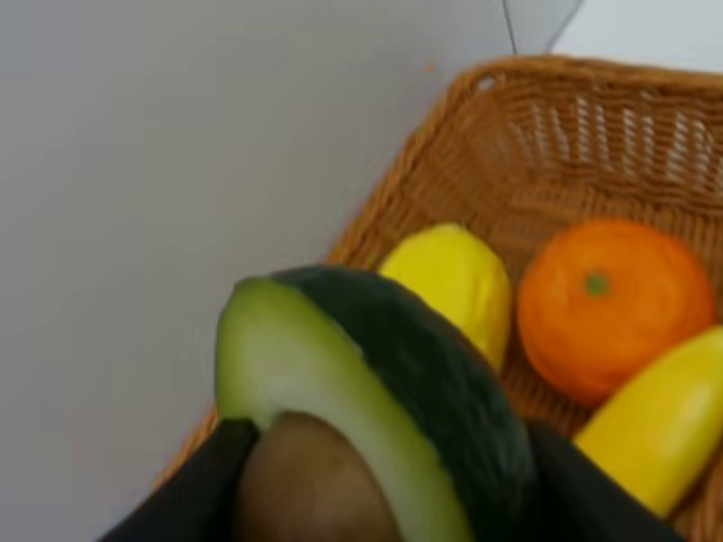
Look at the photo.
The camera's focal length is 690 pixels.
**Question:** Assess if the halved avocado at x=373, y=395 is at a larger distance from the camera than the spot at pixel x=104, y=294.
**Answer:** no

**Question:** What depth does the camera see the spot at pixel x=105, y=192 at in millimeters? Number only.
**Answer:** 233

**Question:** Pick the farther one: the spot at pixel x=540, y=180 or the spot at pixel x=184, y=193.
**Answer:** spot at pixel x=540, y=180

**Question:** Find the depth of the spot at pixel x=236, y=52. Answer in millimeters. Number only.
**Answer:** 254

